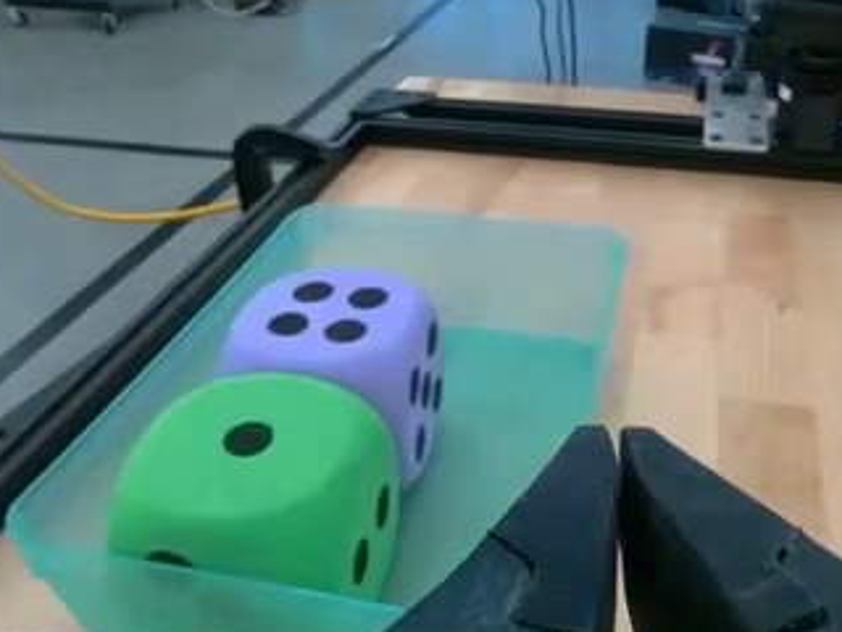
[request] fingertips to the green die at pixel (256, 493), forward component along the approach axis only? Answer in meters. Leave out the unit.
[reply] 0.135
[request] What is the lateral distance, with direction, from the gripper tips to the green die at pixel (256, 493)? Answer in meters.
[reply] left: 0.099
[request] To aim the TCP right at the green die at pixel (256, 493), is that up or down in the image?
[reply] down
